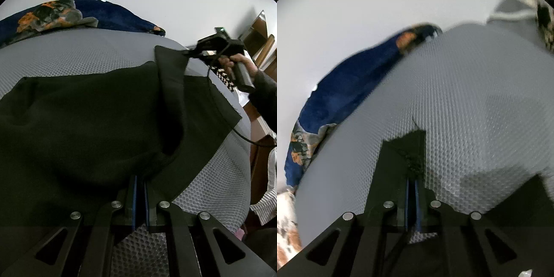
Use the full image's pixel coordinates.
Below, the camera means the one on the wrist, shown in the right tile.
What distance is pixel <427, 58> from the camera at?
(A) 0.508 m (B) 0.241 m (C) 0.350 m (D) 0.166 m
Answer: (B)
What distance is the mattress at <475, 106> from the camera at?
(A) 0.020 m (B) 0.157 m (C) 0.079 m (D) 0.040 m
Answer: (B)
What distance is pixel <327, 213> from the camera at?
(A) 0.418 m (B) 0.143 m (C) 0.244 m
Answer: (C)
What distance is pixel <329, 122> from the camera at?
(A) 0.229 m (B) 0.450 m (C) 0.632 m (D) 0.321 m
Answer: (D)
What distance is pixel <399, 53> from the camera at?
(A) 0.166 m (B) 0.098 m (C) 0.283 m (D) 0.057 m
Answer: (C)
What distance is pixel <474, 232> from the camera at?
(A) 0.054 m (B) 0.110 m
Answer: (A)
